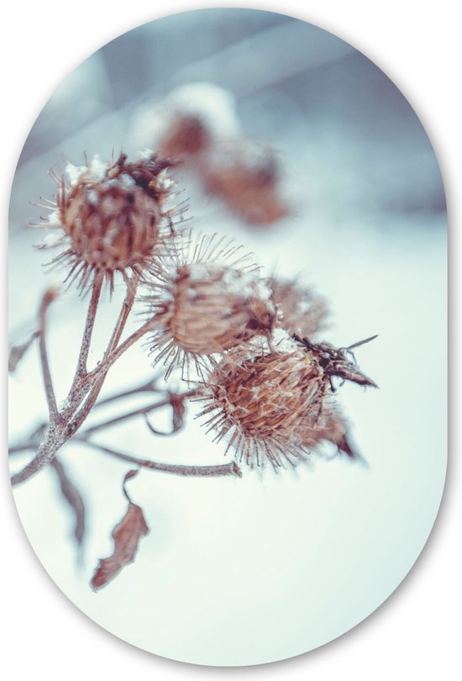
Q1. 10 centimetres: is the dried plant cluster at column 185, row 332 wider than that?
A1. No

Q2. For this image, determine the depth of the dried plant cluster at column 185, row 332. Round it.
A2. 22 centimetres

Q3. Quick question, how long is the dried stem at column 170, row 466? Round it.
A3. 3 centimetres

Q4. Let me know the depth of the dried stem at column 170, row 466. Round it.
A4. 23 centimetres

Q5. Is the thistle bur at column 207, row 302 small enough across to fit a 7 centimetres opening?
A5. Yes

